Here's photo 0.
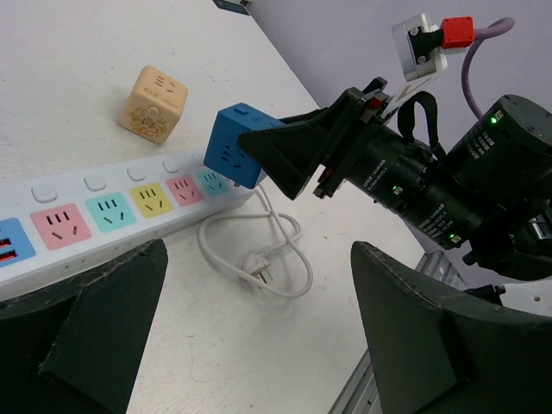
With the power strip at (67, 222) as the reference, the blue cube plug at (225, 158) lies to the right in the picture.
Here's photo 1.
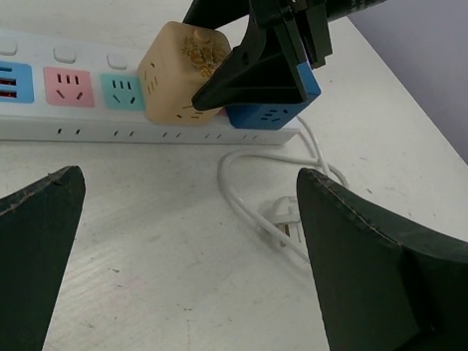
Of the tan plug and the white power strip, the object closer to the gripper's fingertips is the tan plug.
